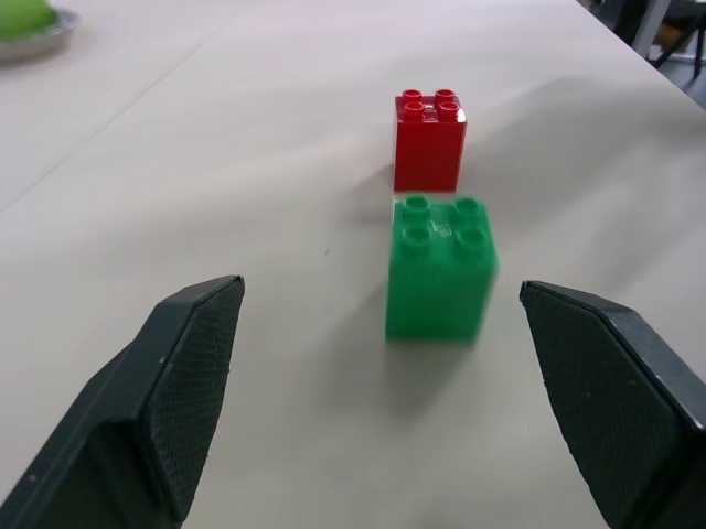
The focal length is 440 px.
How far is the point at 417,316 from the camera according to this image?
14.7cm

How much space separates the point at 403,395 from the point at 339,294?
4.9cm

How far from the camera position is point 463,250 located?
13.1 centimetres

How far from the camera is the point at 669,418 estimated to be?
0.191 feet

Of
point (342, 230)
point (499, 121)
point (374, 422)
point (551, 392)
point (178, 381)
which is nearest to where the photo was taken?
point (178, 381)

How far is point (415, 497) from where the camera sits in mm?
109

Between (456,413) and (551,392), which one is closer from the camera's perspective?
(551,392)

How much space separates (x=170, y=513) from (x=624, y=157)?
0.272 meters

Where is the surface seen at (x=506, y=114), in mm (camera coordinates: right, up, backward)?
(102, 101, -287)

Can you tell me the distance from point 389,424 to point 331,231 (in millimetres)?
99

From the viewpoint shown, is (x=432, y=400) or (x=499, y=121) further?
(x=499, y=121)

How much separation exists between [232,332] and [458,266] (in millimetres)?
69

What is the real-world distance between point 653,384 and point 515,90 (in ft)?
0.995

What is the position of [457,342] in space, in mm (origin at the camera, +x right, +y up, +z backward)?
(36, -26, -149)

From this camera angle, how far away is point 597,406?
2.82 inches

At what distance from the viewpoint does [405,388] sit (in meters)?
0.137

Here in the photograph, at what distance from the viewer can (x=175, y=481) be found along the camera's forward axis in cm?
6.5

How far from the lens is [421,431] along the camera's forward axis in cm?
12.6

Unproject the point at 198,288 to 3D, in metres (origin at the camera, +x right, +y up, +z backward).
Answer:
(-0.031, -0.004, -0.088)

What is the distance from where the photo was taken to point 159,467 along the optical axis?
0.061 meters

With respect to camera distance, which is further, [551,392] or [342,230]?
[342,230]

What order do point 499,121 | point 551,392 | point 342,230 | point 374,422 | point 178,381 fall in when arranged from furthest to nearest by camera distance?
point 499,121, point 342,230, point 374,422, point 551,392, point 178,381

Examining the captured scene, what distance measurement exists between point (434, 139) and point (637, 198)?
0.344 ft
